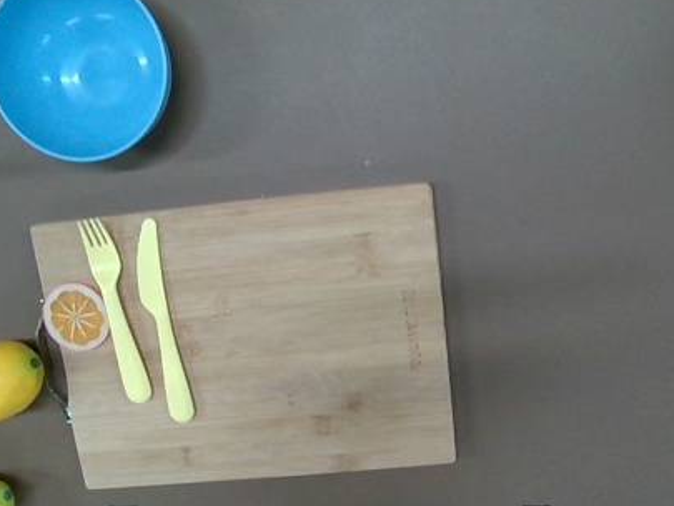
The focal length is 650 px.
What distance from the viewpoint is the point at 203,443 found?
22.03 inches

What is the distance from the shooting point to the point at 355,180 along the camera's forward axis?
0.522 metres

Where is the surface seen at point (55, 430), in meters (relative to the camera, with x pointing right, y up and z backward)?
(-0.252, -0.160, -0.585)

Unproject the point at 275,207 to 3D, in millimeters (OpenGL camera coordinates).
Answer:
(-49, 36, -522)

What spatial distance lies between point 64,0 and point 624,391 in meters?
0.538

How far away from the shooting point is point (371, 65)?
0.507 m

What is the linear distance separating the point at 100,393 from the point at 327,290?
218 mm

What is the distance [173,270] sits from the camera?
0.537 m

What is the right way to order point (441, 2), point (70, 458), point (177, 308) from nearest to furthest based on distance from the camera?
point (441, 2), point (177, 308), point (70, 458)

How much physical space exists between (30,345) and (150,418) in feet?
0.407

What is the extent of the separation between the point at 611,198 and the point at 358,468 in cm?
30.7

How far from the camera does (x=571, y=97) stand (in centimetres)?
49.4

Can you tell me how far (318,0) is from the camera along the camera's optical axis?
1.655 feet

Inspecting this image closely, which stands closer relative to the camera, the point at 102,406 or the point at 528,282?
the point at 528,282

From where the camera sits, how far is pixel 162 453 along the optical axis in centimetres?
56.5

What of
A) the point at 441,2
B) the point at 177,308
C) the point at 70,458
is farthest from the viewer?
the point at 70,458

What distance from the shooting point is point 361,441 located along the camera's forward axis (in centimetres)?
54.5

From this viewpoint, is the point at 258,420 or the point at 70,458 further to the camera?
the point at 70,458

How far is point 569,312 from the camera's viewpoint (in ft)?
1.704

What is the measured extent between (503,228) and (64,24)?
37.4 cm

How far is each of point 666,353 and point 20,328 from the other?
1.810 ft

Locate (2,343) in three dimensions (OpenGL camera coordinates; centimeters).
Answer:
(-27.8, -7.6, -54.7)

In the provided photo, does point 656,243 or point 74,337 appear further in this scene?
point 74,337
